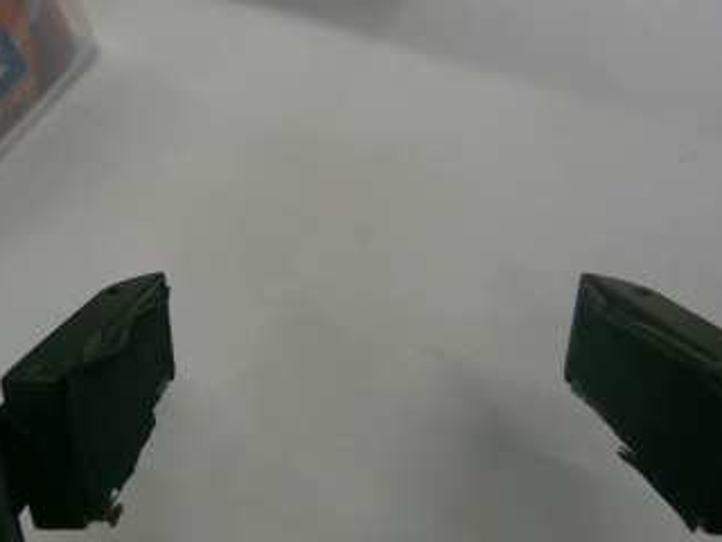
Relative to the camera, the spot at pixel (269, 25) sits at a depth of 18.1 cm.
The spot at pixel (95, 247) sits 13.3 cm from the camera.
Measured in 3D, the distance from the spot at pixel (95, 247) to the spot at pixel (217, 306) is 4.0 cm.
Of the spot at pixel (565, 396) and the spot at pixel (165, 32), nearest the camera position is the spot at pixel (565, 396).
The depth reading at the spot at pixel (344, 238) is 14.2 cm.
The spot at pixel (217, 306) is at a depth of 12.9 cm.
